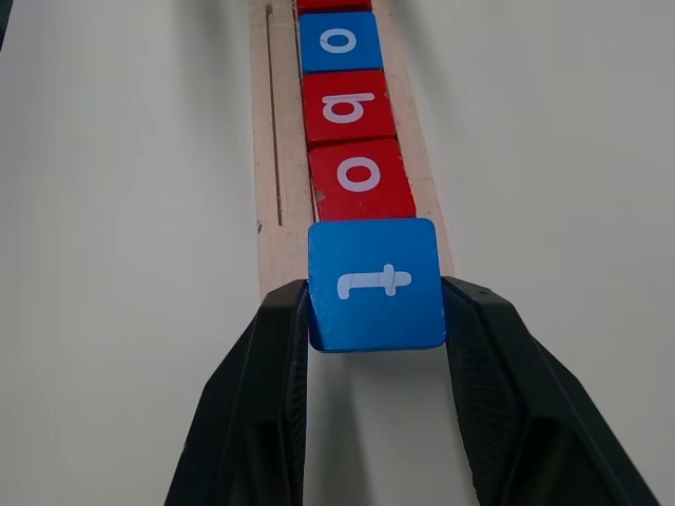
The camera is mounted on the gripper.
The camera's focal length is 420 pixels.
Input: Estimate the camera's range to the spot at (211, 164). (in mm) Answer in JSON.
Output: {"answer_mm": 146}
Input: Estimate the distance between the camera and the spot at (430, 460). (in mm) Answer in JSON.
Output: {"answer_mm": 111}
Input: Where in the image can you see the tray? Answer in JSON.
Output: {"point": [268, 179]}
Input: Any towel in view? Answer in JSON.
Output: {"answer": false}
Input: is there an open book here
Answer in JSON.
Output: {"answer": false}
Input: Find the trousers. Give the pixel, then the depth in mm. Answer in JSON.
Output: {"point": null, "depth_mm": null}
